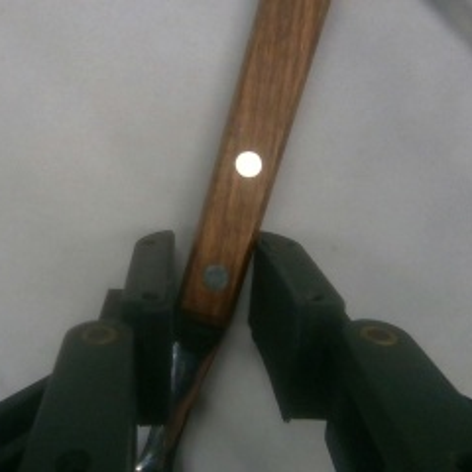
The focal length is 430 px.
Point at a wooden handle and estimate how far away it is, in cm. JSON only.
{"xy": [292, 22], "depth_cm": 9.9}
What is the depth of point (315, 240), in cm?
11.1
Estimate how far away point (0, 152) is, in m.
0.114
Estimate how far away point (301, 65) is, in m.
0.099
